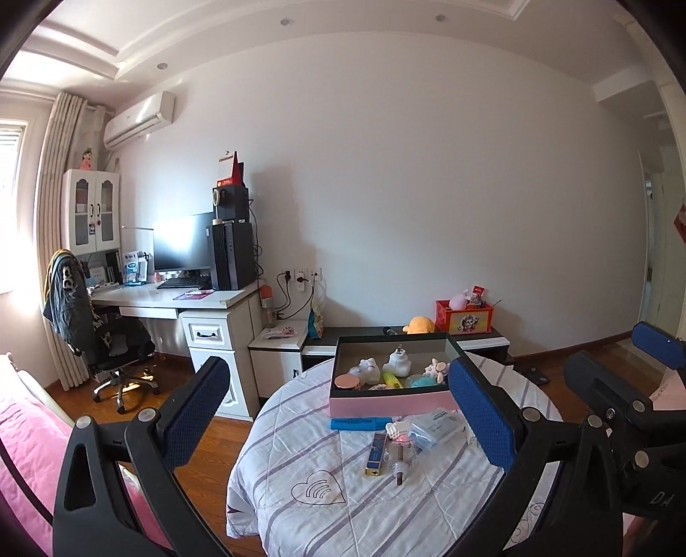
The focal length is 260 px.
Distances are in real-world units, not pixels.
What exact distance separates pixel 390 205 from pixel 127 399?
226.0 centimetres

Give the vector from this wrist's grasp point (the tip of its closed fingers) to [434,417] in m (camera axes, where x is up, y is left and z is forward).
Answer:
(-0.171, -0.148, 0.210)

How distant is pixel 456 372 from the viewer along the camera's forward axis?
9.9cm

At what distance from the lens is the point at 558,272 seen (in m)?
1.480

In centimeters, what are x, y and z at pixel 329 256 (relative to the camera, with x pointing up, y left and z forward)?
(15.5, 4.6, 161.2)

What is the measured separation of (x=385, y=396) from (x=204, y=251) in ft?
4.912

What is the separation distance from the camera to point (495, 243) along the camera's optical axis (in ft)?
4.935

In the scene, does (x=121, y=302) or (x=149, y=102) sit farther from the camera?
(x=149, y=102)

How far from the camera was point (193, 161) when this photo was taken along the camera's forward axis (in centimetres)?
158.2

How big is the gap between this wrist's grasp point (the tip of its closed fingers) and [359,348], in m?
0.521

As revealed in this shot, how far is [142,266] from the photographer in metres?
1.718

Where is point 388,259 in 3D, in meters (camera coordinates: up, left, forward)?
(0.133, -0.314, 1.586)

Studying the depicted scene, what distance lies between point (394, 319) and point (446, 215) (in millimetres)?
738

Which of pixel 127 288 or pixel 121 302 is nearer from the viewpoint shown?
pixel 121 302

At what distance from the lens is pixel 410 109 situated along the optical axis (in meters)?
1.408

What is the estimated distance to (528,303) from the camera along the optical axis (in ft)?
5.071

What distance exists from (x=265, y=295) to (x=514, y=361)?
1564 millimetres

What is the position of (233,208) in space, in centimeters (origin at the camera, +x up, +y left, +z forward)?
(40.1, 56.8, 133.9)

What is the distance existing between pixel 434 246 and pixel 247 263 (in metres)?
1.134

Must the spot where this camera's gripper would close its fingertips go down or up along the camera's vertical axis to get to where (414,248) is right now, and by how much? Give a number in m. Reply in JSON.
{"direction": "up", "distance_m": 0.240}

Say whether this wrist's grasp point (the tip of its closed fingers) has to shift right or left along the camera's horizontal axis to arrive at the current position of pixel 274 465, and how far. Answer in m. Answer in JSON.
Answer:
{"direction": "left", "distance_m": 0.088}

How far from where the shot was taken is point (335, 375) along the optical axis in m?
0.478

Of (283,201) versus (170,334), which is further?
(170,334)

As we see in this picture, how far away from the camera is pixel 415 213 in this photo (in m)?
1.524

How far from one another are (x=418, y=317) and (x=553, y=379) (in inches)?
48.37
